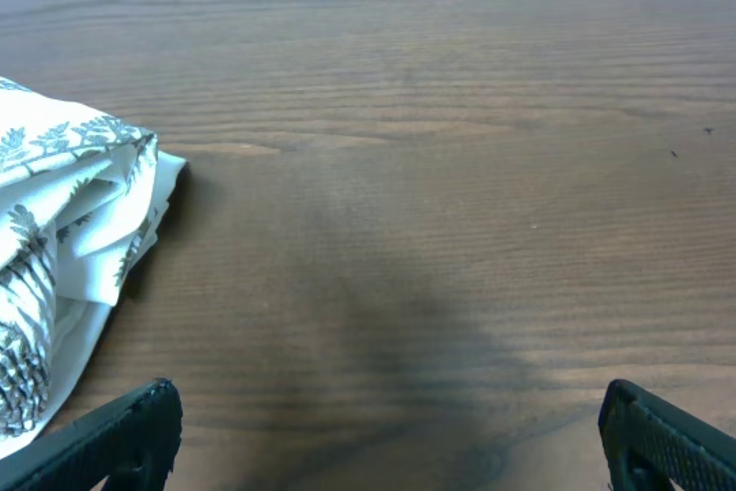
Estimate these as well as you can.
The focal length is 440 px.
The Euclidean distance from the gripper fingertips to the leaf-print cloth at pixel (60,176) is 0.147 m.
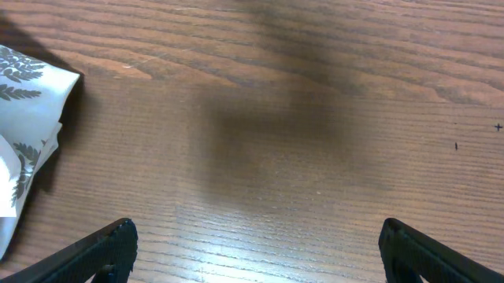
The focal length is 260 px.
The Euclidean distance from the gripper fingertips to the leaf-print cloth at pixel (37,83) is 0.205 m.
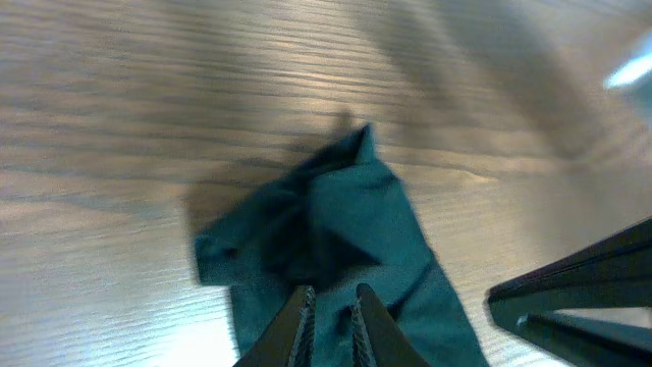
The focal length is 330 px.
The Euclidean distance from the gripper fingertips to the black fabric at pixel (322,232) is 0.121 m.
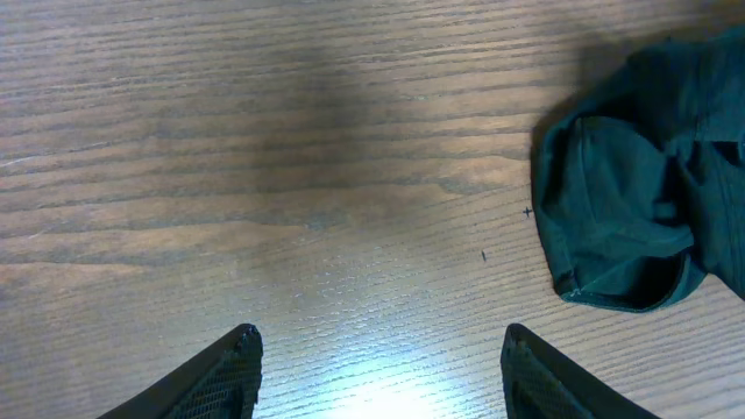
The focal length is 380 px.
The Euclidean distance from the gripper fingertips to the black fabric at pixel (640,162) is 0.164 m.
